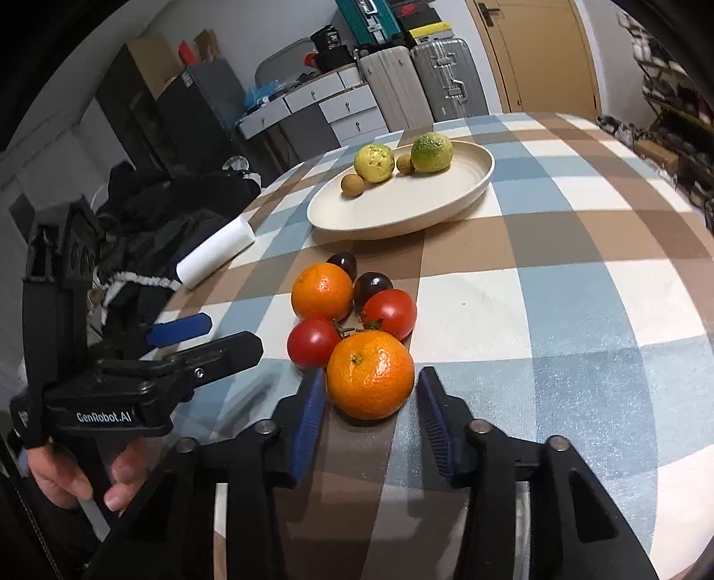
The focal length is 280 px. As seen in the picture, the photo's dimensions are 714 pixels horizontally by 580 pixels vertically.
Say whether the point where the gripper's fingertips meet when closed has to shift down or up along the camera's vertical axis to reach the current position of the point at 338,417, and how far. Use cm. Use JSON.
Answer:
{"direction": "down", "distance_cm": 2.0}

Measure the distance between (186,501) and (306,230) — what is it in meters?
0.294

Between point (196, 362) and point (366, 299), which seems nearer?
point (196, 362)

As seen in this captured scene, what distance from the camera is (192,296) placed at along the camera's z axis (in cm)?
33.1

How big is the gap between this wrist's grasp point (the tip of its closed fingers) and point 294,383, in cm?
5.8

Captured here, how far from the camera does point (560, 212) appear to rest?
0.555ft

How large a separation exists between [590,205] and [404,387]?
0.694 feet

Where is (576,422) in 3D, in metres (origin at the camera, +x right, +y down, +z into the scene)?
(0.089, 0.049, 0.085)

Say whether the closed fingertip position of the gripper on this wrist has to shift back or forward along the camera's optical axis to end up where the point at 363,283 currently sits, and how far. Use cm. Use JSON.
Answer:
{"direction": "forward", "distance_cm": 3.5}

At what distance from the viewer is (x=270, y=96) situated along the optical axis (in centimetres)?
144.1

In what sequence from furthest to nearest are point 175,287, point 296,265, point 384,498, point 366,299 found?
1. point 175,287
2. point 296,265
3. point 366,299
4. point 384,498

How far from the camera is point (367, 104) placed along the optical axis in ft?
4.470

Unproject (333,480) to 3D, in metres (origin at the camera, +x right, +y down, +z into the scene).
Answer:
(-0.018, 0.082, 0.112)

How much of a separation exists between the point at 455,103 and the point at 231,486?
71.34 inches

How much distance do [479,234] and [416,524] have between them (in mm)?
185

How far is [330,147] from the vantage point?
2.041 meters

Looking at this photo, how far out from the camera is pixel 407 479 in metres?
0.101

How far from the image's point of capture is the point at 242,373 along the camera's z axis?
184mm

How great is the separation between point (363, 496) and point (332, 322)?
0.333 feet

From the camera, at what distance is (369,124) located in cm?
148.3

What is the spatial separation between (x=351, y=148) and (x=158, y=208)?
22.31 inches

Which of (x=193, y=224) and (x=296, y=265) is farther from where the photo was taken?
(x=193, y=224)

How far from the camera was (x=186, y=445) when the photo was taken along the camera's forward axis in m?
0.061

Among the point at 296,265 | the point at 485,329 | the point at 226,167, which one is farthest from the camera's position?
the point at 226,167

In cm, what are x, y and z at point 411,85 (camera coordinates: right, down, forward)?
(24.7, -132.6, 121.1)

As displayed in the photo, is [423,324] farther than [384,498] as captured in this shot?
Yes

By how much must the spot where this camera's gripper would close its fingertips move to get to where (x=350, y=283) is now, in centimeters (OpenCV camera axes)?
(-1.3, -5.2, 4.2)
